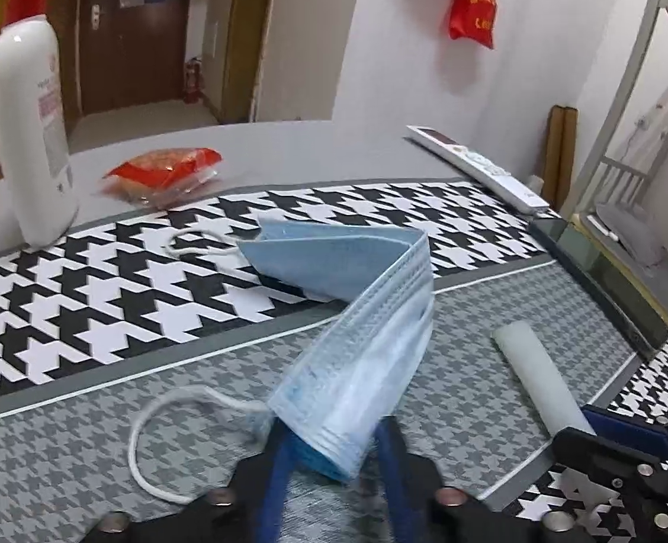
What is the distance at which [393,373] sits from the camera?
0.13 meters

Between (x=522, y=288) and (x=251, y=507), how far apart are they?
0.22 meters

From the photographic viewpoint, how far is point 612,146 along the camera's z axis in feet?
5.17

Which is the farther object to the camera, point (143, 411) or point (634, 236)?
point (634, 236)

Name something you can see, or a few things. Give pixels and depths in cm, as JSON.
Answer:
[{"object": "pale blue pleated face mask", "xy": [361, 330], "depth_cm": 12.3}, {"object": "black-and-white houndstooth cloth", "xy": [95, 300], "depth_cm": 15.7}]

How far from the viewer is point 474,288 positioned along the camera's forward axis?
21.6 centimetres

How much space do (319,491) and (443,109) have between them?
1.56 metres

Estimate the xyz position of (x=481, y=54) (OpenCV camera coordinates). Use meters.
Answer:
(0.609, -0.950, 1.262)

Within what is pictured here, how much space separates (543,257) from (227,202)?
0.822 ft

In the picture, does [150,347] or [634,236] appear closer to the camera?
[150,347]

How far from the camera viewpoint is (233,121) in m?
2.49

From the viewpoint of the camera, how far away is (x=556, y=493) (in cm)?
11.6

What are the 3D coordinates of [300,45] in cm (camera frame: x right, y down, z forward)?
(-13.6, -95.9, 131.8)

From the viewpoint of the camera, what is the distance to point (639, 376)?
186 millimetres

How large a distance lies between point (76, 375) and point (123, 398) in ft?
0.09

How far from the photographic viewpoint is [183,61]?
289.1cm

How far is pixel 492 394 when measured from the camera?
6.10 inches

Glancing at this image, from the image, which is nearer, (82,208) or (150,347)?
(150,347)
